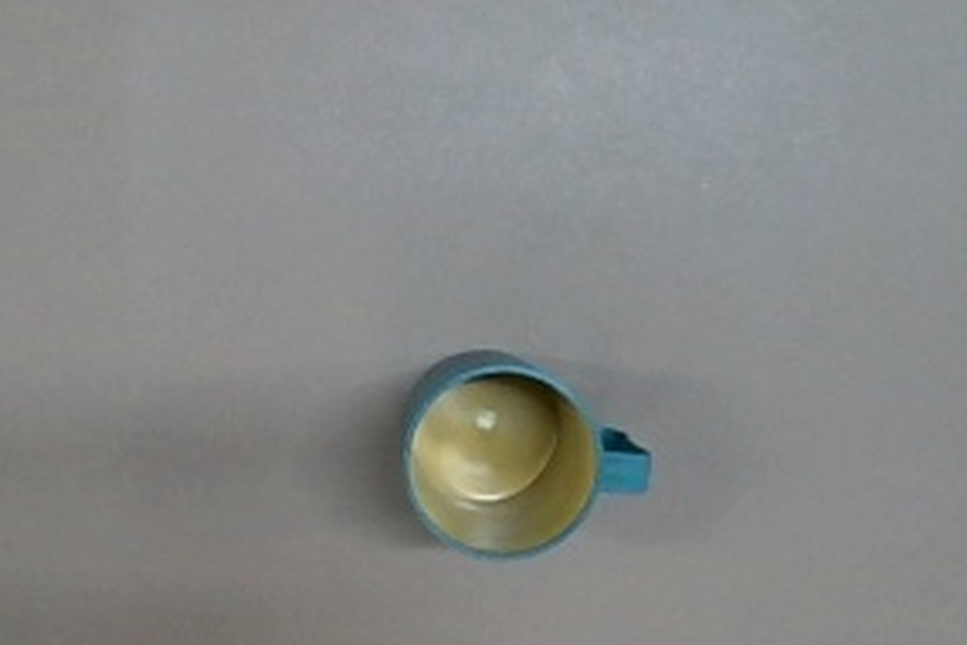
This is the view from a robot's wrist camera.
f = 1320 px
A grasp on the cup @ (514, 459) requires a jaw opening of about 0.095 meters.
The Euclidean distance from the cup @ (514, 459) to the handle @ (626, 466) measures 0.081 meters.
